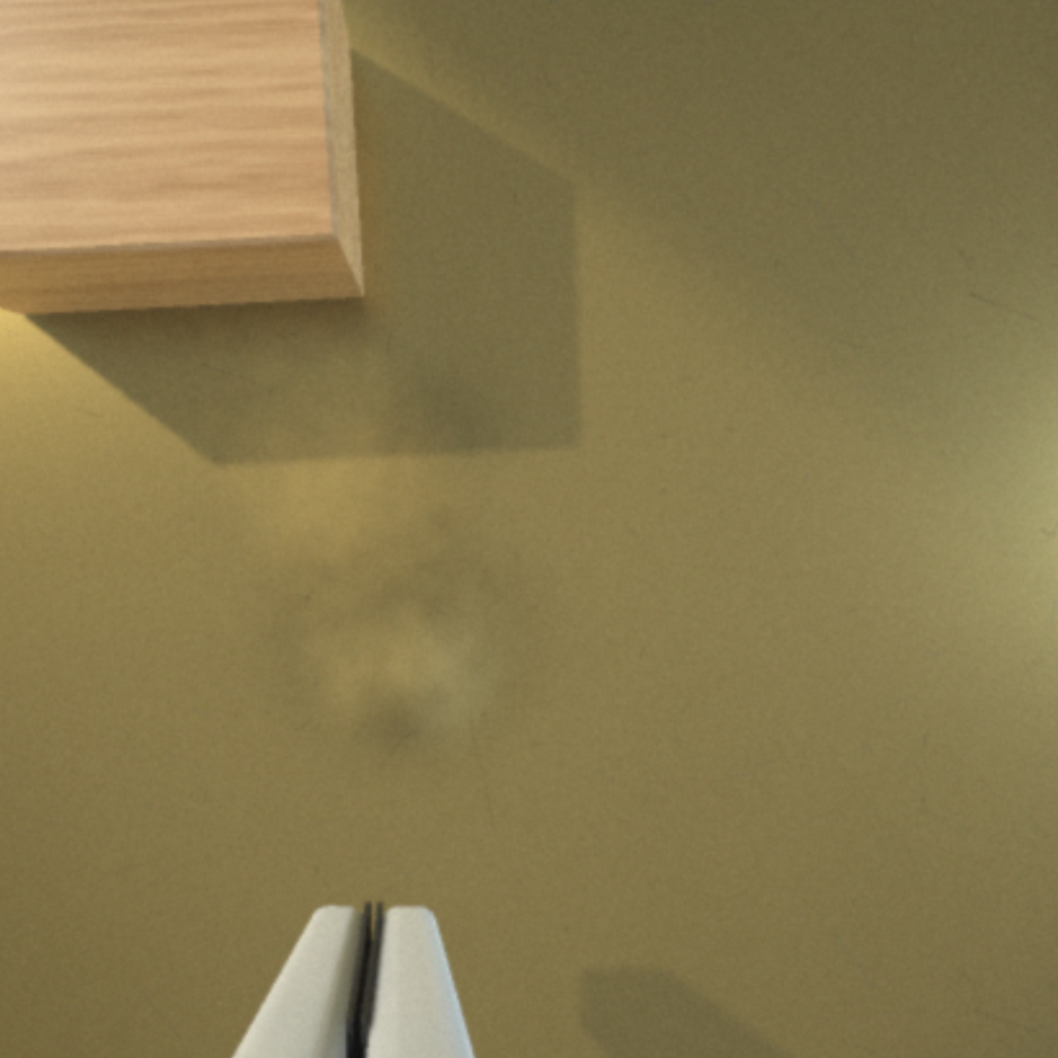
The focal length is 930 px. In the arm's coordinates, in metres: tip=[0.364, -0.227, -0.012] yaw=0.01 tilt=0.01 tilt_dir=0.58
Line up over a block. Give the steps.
Block: at (101, 101)
Where the gripper would land: (390, 803)
Offset right in the image ≈ -0.037 m
Offset up in the image ≈ 0.122 m
Image right, in the arm's axes = (cos(yaw), sin(yaw)) = (cos(0.01), sin(0.01)) = (1.000, 0.010)
Image up, in the arm's axes = (-sin(yaw), cos(yaw)) = (-0.010, 1.000)
Move = offset right × image right + offset up × image up = -0.037 × (1.000, 0.010) + 0.122 × (-0.010, 1.000) = (-0.038, 0.122) m
New position = tip + move = (0.364, -0.227) + (-0.038, 0.122) = (0.326, -0.105) m
Length of the move = √((-0.038)² + 0.122²) = 0.128 m
Lined up already (within 0.02 m)? 0.128 ≥ 0.02, so no
